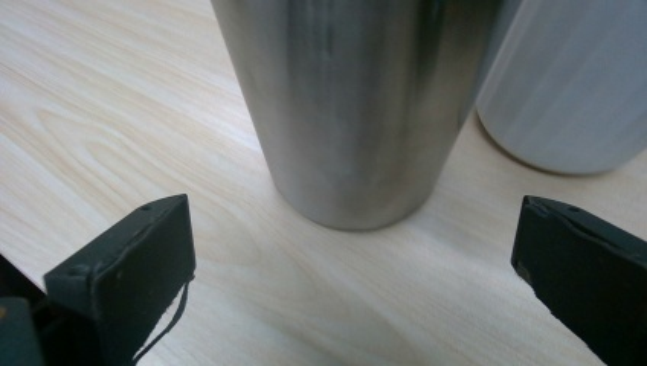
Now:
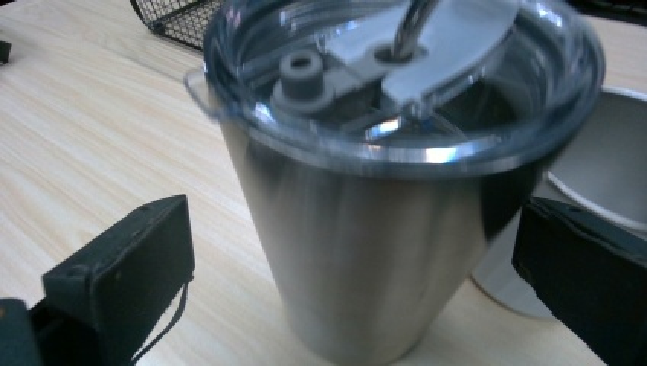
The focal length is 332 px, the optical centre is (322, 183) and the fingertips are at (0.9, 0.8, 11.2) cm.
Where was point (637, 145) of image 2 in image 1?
out of view
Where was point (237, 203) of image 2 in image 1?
[227, 80]
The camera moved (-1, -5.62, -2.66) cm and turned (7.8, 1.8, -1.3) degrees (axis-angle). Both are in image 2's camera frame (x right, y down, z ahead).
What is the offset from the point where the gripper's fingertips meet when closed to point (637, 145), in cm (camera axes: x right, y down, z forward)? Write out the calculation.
Match in image 1: out of view, so can't triangulate
Depth by eye ≈ 16.7 cm
Right of the camera ≈ 16.0 cm
Down from the camera ≈ -1.9 cm
From the fingertips = (right, down, depth) - fingertips = (16.0, -1.9, 16.7) - (0.9, 0.8, 11.2) = (15.1, -2.7, 5.5) cm
Between the fingers? no
